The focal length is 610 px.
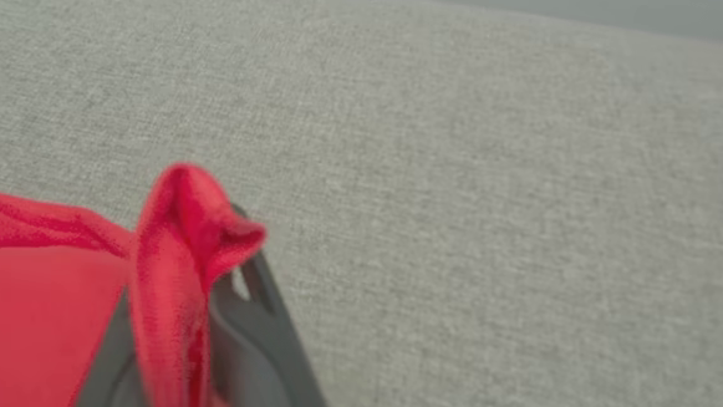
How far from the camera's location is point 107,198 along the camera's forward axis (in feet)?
0.579

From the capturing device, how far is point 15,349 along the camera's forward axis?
0.417 ft

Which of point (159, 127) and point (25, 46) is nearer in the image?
point (159, 127)

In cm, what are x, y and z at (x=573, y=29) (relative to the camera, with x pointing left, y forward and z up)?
(-9.1, 29.9, 7.8)

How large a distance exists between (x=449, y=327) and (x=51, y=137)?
0.457ft

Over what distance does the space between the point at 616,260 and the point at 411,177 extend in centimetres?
6.1

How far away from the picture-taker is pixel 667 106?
0.252m

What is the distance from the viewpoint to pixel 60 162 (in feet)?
0.602

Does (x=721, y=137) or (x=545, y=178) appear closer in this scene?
(x=545, y=178)

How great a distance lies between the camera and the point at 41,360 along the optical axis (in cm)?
12.6

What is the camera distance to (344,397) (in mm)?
150

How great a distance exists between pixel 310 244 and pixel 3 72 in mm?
141

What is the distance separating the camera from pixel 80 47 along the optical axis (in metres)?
0.228

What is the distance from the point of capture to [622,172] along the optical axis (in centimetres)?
22.0

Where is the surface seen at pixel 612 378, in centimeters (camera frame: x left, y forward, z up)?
(-5.9, 16.7, -4.2)

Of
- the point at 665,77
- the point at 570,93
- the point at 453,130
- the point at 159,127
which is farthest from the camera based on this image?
the point at 665,77

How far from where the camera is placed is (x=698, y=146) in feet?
0.772

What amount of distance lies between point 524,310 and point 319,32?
14.6cm

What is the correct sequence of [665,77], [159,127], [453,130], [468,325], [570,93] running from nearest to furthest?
[468,325], [159,127], [453,130], [570,93], [665,77]

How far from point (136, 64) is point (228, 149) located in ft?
0.209

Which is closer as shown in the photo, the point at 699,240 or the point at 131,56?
the point at 699,240

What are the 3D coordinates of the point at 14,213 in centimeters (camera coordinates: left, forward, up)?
(9.6, 15.3, -0.3)

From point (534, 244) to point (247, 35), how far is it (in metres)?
0.139
